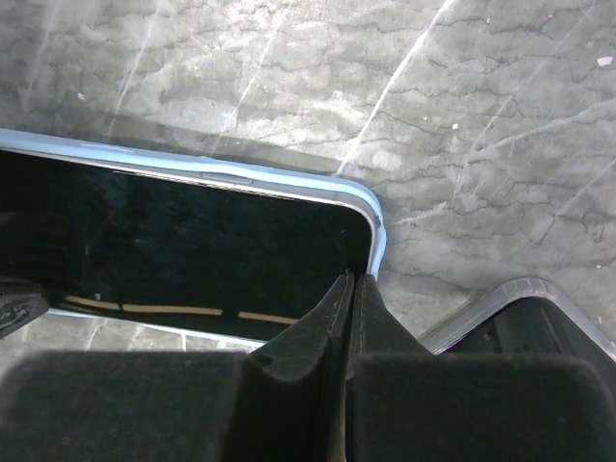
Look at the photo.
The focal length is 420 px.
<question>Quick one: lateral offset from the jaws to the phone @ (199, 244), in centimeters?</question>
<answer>left by 5.6</answer>
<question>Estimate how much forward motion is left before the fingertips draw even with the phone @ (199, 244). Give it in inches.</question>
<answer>0.4</answer>
